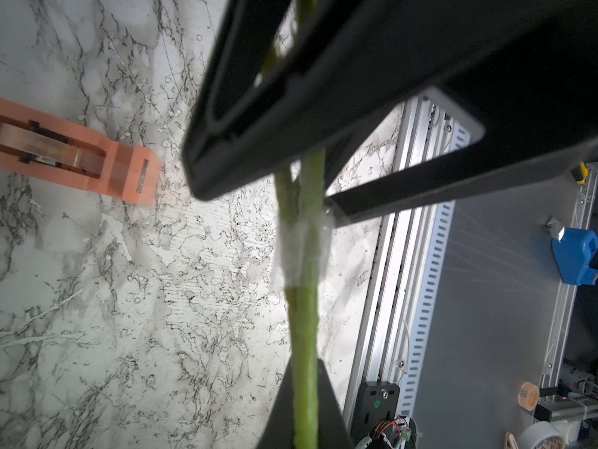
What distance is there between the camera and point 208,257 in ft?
0.892

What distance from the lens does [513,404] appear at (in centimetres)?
51.9

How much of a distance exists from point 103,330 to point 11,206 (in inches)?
4.91

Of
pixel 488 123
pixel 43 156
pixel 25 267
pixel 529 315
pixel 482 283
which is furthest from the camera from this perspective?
pixel 529 315

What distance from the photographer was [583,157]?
0.167 feet

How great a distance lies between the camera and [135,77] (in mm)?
238

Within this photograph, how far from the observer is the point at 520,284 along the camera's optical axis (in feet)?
1.651

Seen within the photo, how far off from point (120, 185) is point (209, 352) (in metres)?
0.186

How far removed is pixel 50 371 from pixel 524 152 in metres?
0.352

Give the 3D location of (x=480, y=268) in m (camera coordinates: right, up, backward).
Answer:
(0.326, -0.074, -0.450)

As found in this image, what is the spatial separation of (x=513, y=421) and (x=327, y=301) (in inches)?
21.38

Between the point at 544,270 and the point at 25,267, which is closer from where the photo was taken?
the point at 25,267

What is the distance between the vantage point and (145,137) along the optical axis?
24.4 centimetres

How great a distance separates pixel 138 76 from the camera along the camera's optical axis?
239mm

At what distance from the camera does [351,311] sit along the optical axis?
13.69 inches

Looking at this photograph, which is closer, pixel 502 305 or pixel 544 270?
pixel 502 305

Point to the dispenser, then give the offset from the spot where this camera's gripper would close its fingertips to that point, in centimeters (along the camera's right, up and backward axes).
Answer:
(48,148), offset (-16.8, 10.0, -7.4)

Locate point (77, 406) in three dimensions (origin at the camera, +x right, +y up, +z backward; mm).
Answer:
(-210, -161, -233)
